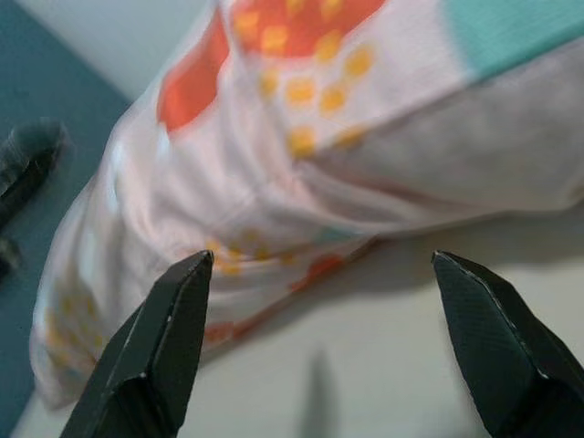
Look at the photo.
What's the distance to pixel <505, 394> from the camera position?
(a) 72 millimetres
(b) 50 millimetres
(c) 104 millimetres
(a) 72 millimetres
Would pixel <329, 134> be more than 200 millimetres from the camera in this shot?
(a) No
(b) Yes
(a) No
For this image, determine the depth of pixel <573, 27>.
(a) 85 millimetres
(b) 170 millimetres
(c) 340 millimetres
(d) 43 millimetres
(a) 85 millimetres
